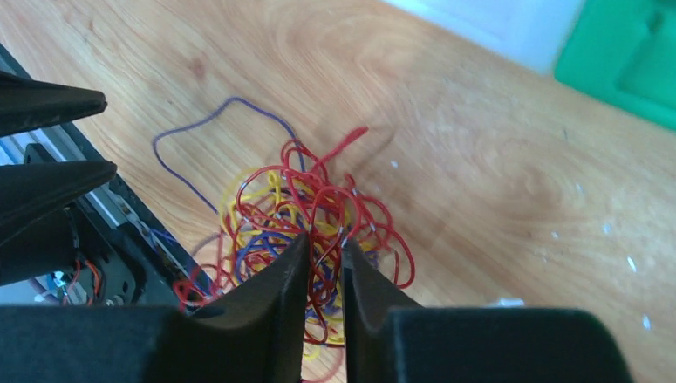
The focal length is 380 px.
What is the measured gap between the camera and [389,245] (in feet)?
0.58

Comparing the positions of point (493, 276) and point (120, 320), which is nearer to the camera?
point (120, 320)

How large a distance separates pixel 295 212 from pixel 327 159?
31 millimetres

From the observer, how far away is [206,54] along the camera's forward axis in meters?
0.23

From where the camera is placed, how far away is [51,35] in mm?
327

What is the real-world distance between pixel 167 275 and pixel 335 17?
22.5 cm

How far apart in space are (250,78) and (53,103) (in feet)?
0.31

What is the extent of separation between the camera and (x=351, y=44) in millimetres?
175

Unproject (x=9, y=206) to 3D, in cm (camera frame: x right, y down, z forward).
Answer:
(-13.3, 0.6, 15.1)

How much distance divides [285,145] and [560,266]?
139 millimetres

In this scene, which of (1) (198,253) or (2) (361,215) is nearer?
(2) (361,215)

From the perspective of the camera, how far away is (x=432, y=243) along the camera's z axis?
0.17 meters

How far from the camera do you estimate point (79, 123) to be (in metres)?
0.32

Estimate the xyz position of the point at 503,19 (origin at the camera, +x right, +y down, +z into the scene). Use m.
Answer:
(0.047, -0.049, 0.106)

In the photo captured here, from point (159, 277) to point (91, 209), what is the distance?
9.7cm

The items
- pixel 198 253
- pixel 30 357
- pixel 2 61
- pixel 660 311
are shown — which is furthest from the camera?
pixel 2 61

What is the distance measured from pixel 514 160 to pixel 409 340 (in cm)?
13.0

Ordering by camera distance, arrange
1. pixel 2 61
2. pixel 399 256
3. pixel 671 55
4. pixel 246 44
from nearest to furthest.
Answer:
pixel 671 55 → pixel 399 256 → pixel 246 44 → pixel 2 61

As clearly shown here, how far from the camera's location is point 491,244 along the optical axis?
152 millimetres

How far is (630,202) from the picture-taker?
0.413 ft

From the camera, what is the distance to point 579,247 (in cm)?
13.5

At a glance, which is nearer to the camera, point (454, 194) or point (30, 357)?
point (30, 357)

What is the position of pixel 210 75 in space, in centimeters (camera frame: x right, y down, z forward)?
(-7.7, -7.0, 22.8)
